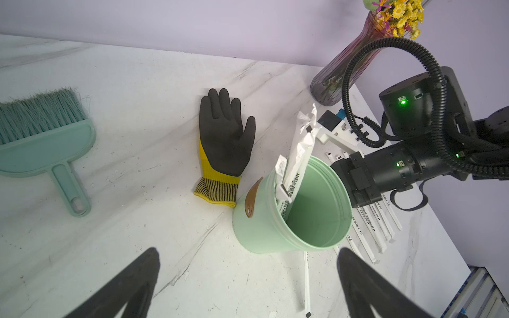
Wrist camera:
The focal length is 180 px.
Q1. Still short of the green hand brush after the jaws advance 30 centimeters straight ahead?
(A) Yes
(B) No
A1. B

Q2. What forward advance puts the fingertips level with the pale mint-green storage container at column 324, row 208?
(A) 26.5 centimeters
(B) 12.6 centimeters
(C) 5.9 centimeters
A2. B

Q3. Sideways and up-down adjustment to point the claw at the green hand brush?
(A) 29.8 centimeters to the right and 0.3 centimeters up
(B) 29.8 centimeters to the left and 0.3 centimeters up
A3. B

Q4. teleop check: sideways distance from claw to the black-and-yellow rubber-coated work glove?
(A) 4.6 centimeters to the left
(B) 4.6 centimeters to the right
A4. A

Q5. quick check: the pale mint-green storage container left or right of the tool tip
(A) right
(B) left
A5. A

Q6. Quick one: depth of the black-and-yellow rubber-coated work glove?
(A) 19.0 centimeters
(B) 5.4 centimeters
(C) 35.6 centimeters
(D) 10.1 centimeters
A6. C

